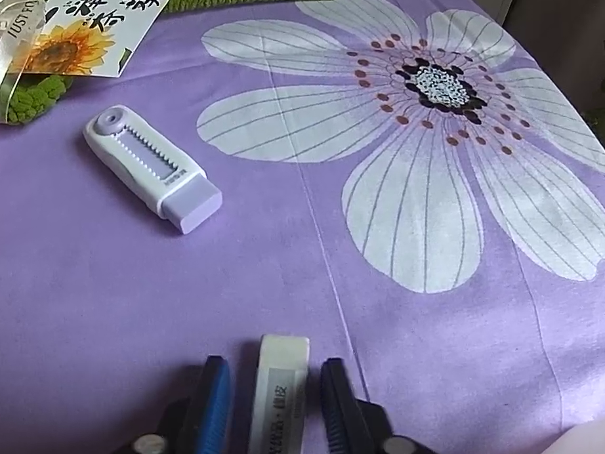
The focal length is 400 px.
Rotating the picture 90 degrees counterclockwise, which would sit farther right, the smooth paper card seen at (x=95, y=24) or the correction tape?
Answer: the correction tape
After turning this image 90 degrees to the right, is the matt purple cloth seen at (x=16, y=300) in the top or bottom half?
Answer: top
